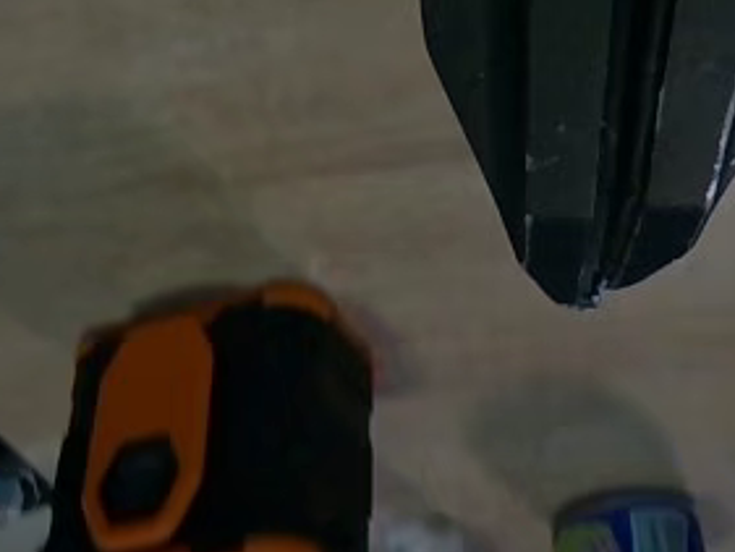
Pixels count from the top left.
Could you estimate how far the surface at (x=239, y=158) is from the camera? Tell me briefly. Around 24.9 cm.
Could you estimate how far the surface at (x=92, y=438) is from the camera? Tell me briefly. Around 27.0 cm.
Could you estimate how far the surface at (x=477, y=53) is from the camera? Tell me briefly. Around 7.5 cm.
Could you estimate how far the surface at (x=521, y=487) is from the camera? Tell me briefly. Around 38.4 cm.
Could you estimate how far the surface at (x=589, y=435) is from the camera? Tell me briefly. Around 35.3 cm.
Could you estimate how far the surface at (x=61, y=302) is from the camera? Tell me briefly. Around 29.3 cm.
How far does the camera sit from the surface at (x=100, y=521)? Answer in a sentence. It's roughly 25.3 cm from the lens.
